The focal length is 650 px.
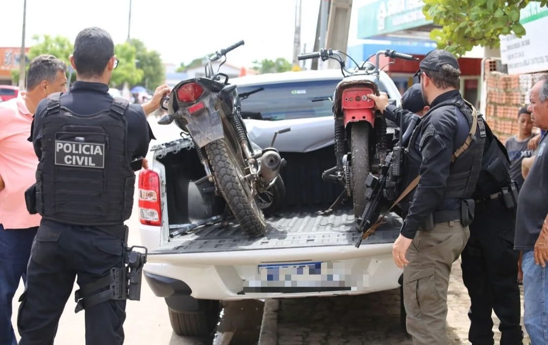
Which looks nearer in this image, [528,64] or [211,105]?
[211,105]

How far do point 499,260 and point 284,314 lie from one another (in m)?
1.97

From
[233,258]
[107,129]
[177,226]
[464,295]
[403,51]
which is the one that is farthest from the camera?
[403,51]

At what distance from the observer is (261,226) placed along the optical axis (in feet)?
14.1

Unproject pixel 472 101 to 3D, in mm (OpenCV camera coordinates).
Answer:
(6130, -2182, 20125)

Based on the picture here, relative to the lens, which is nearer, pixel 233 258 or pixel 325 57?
pixel 233 258

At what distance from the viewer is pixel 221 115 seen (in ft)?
14.6

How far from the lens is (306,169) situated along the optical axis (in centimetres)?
549

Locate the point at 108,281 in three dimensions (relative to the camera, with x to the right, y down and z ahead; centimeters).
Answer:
(-80, 53, 315)

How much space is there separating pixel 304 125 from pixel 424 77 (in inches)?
66.2

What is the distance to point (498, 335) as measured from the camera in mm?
4742

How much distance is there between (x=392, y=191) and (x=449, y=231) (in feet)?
1.21

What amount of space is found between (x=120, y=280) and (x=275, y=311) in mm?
2260

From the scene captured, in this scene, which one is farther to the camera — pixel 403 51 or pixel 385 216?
pixel 403 51

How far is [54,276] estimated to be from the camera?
3154 mm

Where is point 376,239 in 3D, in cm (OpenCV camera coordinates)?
(62, 40, 391)

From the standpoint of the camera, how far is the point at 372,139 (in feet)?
14.9

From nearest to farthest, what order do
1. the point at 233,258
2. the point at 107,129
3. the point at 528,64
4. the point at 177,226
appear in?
the point at 107,129 < the point at 233,258 < the point at 177,226 < the point at 528,64

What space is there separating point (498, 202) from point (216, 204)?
2.19 m

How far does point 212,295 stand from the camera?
396 cm

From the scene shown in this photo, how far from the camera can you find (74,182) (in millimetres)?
3084

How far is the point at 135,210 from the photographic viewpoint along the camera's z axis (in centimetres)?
1084

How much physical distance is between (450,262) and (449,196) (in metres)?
0.36
